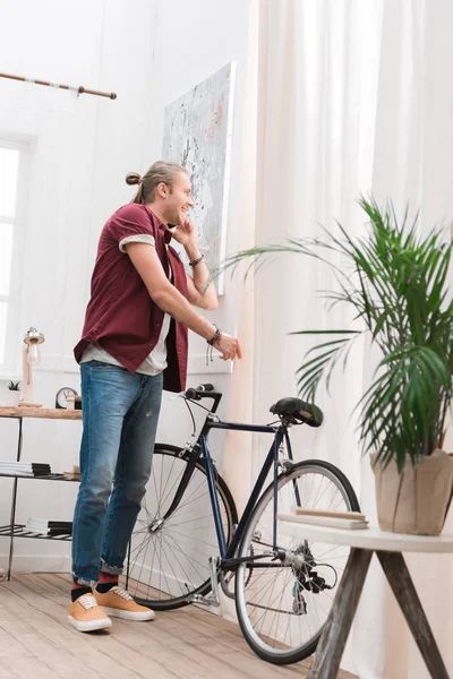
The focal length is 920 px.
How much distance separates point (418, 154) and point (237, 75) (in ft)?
4.97

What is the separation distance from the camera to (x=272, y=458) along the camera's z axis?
2871 millimetres

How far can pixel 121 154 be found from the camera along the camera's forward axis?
178 inches

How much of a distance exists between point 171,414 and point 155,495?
347mm

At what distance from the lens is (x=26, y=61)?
438 cm

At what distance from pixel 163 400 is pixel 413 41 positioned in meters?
2.10

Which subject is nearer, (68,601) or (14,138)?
(68,601)

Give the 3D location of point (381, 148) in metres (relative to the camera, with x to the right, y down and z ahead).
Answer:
(0.41, -0.50, 2.42)

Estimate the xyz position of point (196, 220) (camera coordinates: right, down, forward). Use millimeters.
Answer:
(-125, -496, 3824)

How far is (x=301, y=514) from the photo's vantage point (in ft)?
6.01

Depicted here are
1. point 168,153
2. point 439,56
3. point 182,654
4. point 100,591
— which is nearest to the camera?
point 439,56

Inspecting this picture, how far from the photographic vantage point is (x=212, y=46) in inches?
155

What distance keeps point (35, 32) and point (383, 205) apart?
2.65 m

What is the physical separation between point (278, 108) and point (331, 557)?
1455mm

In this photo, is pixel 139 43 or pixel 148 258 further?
pixel 139 43

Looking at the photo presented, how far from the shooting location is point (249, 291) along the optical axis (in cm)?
328

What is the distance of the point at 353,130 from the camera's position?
268 cm

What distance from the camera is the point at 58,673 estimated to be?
8.02 feet

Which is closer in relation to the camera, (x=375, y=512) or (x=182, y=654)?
(x=375, y=512)

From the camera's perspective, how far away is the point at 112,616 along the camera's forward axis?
3266mm

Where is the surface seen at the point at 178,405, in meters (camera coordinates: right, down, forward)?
(-0.20, 0.28, 3.90)

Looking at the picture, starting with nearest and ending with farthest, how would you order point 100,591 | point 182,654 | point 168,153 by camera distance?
1. point 182,654
2. point 100,591
3. point 168,153

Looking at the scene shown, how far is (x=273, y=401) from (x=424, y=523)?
1.28 m
